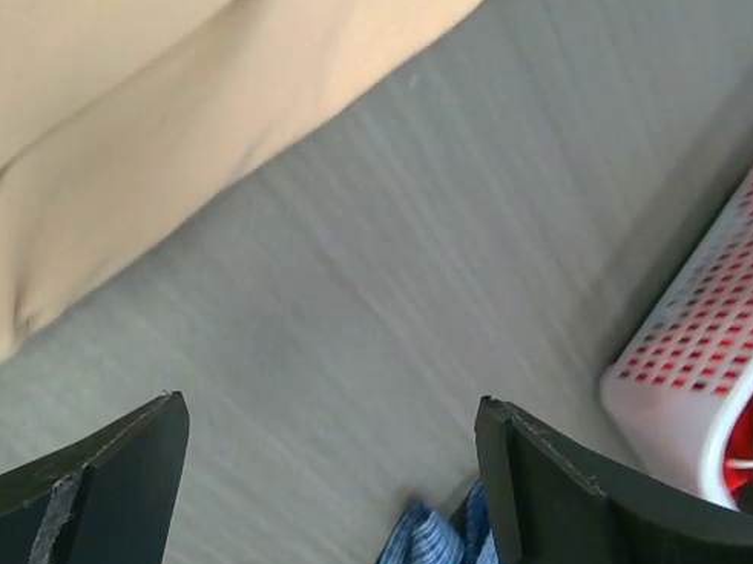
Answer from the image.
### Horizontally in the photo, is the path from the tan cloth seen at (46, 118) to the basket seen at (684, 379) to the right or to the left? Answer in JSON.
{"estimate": "right"}

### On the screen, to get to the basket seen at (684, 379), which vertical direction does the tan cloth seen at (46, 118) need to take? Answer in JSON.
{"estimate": "down"}

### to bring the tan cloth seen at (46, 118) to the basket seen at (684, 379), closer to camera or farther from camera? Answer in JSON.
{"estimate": "farther"}

